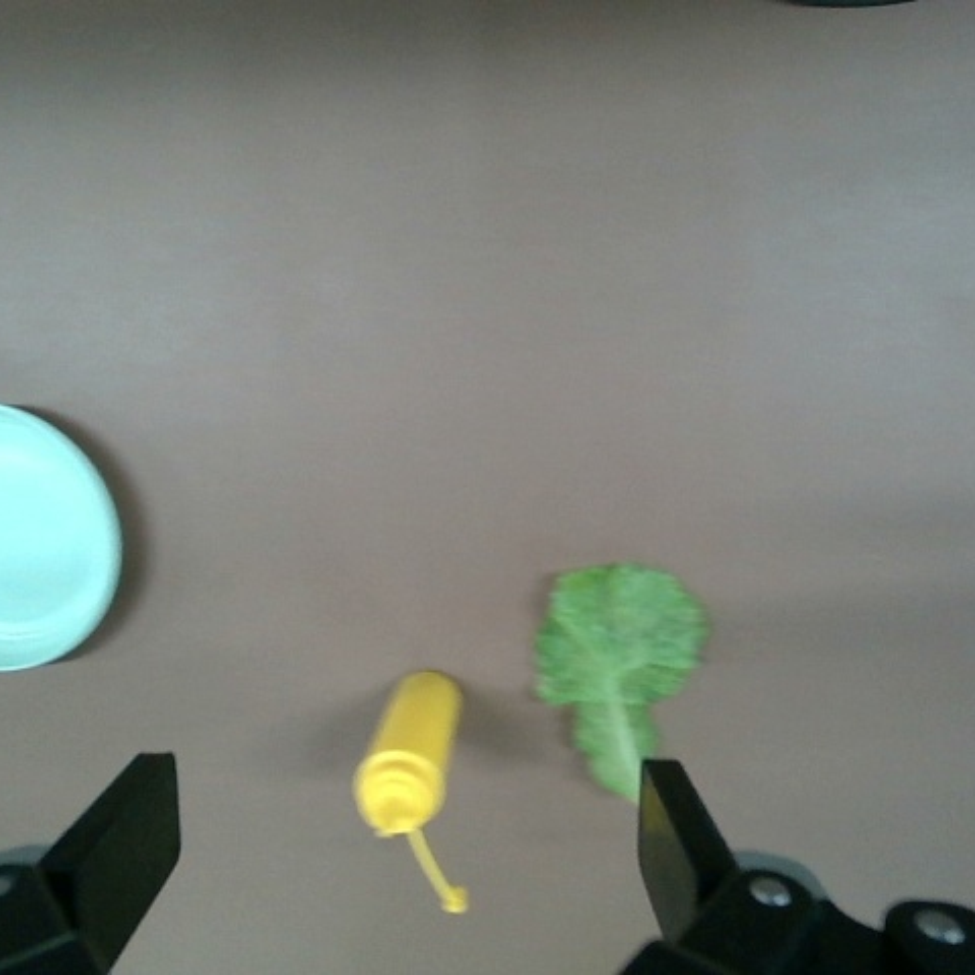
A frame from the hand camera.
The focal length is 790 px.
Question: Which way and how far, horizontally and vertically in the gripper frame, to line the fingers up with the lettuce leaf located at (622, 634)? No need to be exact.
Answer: Move the gripper 121 mm to the right and 83 mm down.

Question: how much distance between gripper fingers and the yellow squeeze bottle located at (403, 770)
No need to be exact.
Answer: Roughly 289 mm.

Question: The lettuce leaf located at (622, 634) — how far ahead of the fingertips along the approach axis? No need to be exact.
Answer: Close to 371 mm.

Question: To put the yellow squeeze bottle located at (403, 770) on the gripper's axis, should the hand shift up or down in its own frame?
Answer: You'd move down.

